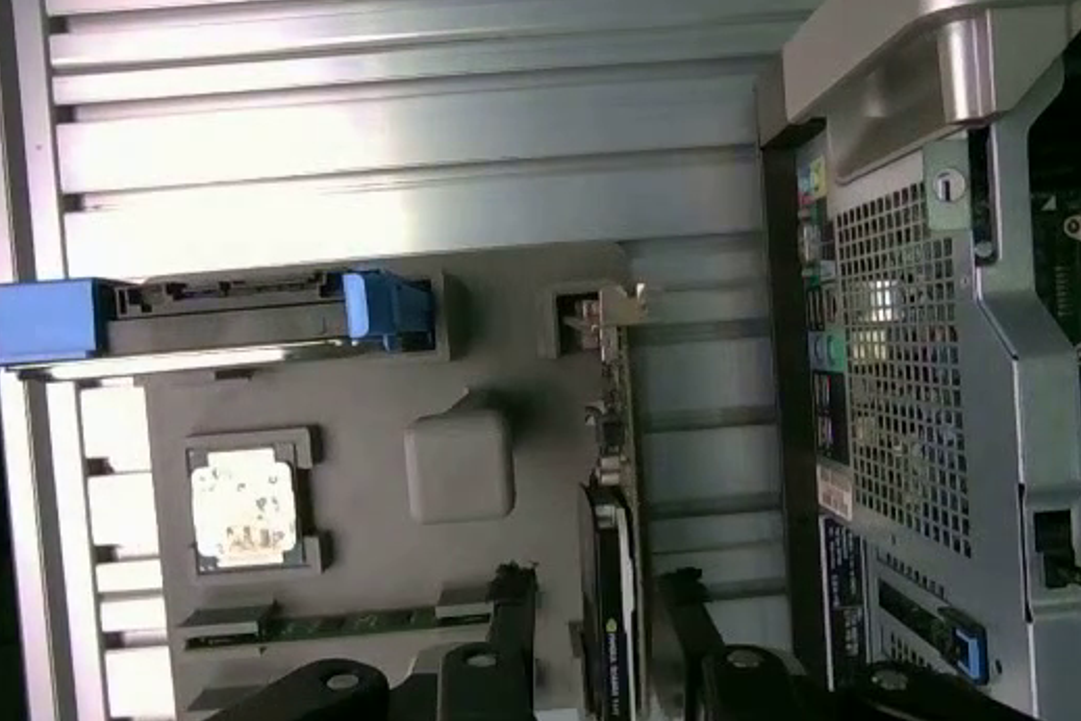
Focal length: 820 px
- Would a 8.5 centimeters slot accommodate the square silver processor chip at x=244, y=503 widthwise?
- Yep.
- Report the depth value at the square silver processor chip at x=244, y=503.
- 35 centimeters.
